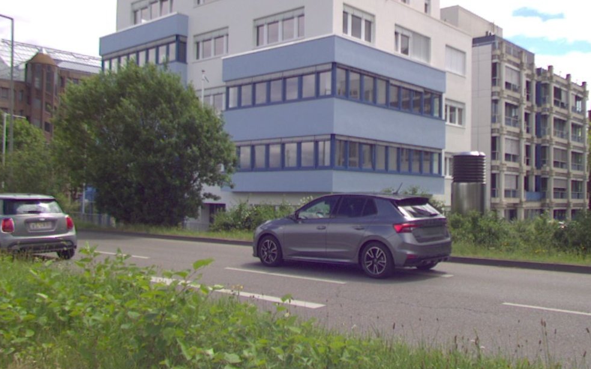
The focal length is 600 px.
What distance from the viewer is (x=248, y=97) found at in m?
38.2

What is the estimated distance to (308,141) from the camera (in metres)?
31.9

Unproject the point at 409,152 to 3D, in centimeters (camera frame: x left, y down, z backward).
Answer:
(-695, -187, -3617)

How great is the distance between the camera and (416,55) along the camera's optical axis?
38.5 metres

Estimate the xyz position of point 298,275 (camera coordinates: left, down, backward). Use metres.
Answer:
(-0.06, 1.56, -10.63)

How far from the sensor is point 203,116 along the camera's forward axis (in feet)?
69.3

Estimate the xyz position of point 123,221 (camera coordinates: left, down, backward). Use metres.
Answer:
(6.35, 1.35, -22.67)

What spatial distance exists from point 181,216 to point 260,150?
17.5 metres

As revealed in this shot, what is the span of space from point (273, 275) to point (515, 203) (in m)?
54.0

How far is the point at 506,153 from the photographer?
191 ft

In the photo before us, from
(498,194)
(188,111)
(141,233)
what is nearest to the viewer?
(141,233)

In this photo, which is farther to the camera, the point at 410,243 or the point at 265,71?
the point at 265,71

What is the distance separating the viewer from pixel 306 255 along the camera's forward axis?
10913 mm

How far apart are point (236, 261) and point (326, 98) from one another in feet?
62.6

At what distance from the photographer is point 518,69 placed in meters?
60.9

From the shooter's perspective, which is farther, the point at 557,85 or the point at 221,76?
the point at 557,85

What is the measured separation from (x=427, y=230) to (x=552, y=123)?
64115mm

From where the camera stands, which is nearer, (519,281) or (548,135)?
(519,281)

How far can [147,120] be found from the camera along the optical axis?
930 inches

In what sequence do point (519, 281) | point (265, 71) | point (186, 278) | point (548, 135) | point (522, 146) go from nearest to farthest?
point (519, 281), point (186, 278), point (265, 71), point (522, 146), point (548, 135)

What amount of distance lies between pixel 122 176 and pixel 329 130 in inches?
502

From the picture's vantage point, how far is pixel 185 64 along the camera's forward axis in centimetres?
4085

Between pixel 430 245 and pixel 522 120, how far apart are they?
185 ft
